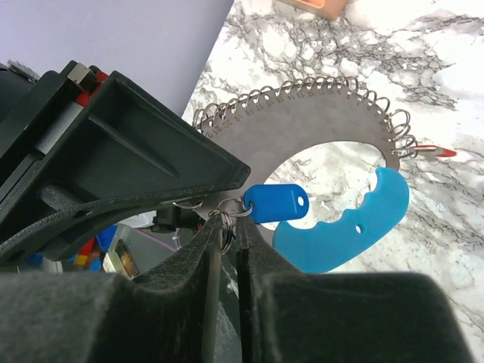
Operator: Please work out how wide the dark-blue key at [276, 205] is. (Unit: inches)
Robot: 0.8
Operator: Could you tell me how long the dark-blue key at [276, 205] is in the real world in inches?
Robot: 1.5
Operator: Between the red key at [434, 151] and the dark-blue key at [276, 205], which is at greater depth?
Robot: red key
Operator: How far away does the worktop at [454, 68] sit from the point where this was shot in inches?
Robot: 14.0
